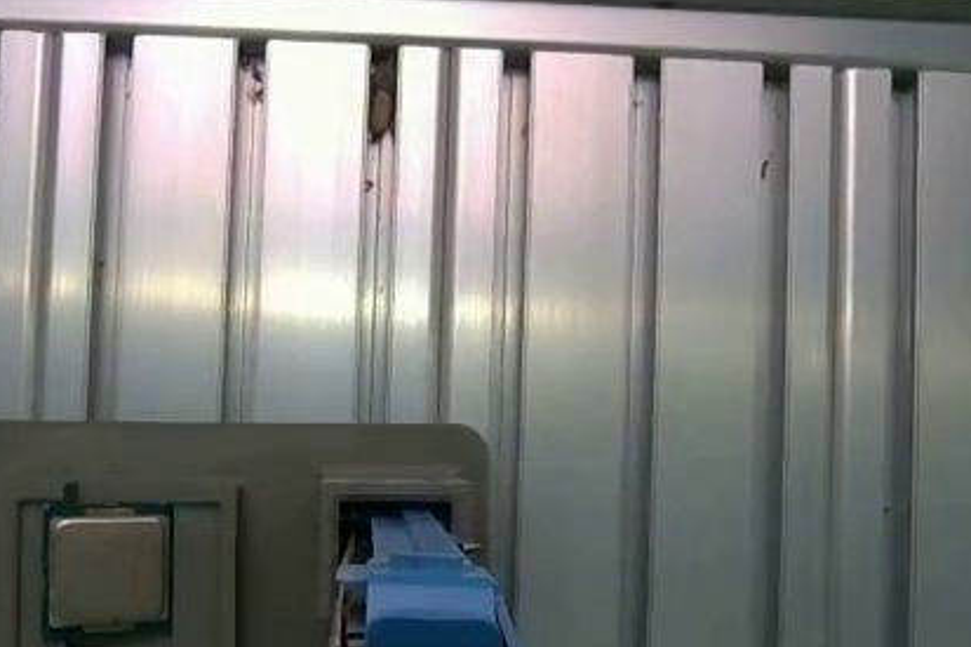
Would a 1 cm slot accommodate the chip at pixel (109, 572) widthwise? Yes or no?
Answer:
no
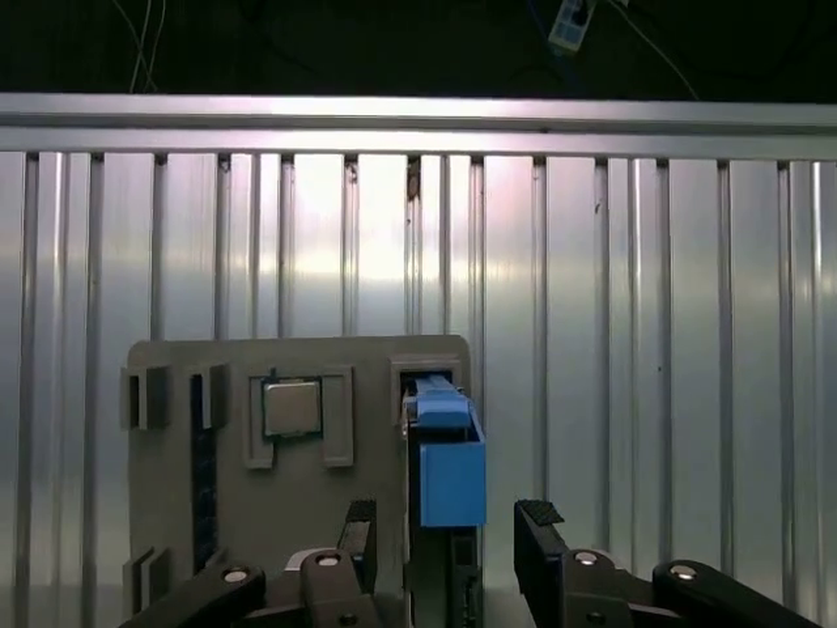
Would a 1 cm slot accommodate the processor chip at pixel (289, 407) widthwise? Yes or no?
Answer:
no
